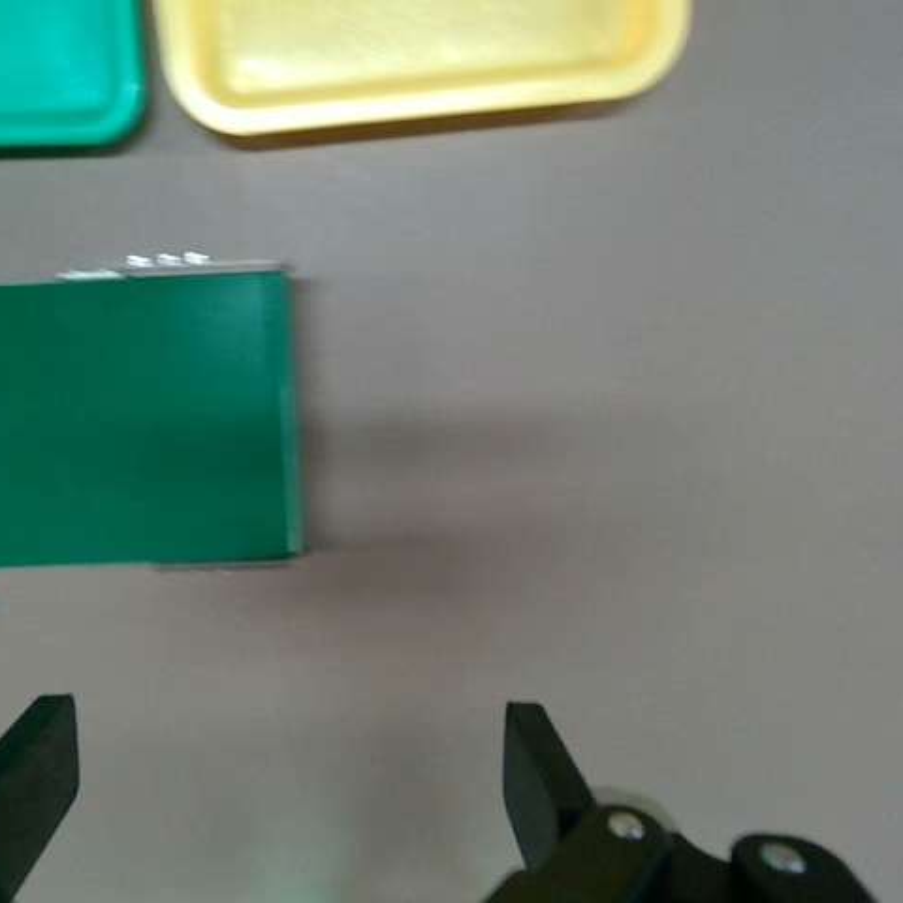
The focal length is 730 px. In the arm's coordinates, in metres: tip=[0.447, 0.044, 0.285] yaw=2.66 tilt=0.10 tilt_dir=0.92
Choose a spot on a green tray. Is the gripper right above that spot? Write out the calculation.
Green tray: at (53, 422)
Spot straight below the gripper: (330, 453)
Gap right in the image ≈ -0.140 m
Gap up in the image ≈ 0.033 m
Image right, in the arm's axes = (cos(yaw), sin(yaw)) = (cos(2.66), sin(2.66)) = (-0.886, 0.463)
Image up, in the arm's axes = (-sin(yaw), cos(yaw)) = (-0.463, -0.886)
Move = gap right · image right + gap up · image up = -0.140 · (-0.886, 0.463) + 0.033 · (-0.463, -0.886) = (0.109, -0.094) m
New position = tip + move = (0.447, 0.044) + (0.109, -0.094) = (0.556, -0.050) m
Distance to move = √(0.109² + (-0.094)²) = 0.144 m
Lined up (within 0.02 m)? 0.144 ≥ 0.02, so no
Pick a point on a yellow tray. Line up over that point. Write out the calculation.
Yellow tray: at (254, 66)
Spot straight below the gripper: (330, 453)
Gap right in the image ≈ -0.038 m
Gap up in the image ≈ 0.218 m
Image right, in the arm's axes = (cos(yaw), sin(yaw)) = (cos(2.66), sin(2.66)) = (-0.886, 0.463)
Image up, in the arm's axes = (-sin(yaw), cos(yaw)) = (-0.463, -0.886)
Move = gap right · image right + gap up · image up = -0.038 · (-0.886, 0.463) + 0.218 · (-0.463, -0.886) = (-0.067, -0.211) m
New position = tip + move = (0.447, 0.044) + (-0.067, -0.211) = (0.380, -0.167) m
Distance to move = √((-0.067)² + (-0.211)²) = 0.221 m
Lined up before the move (within 0.02 m)? 0.221 ≥ 0.02, so no
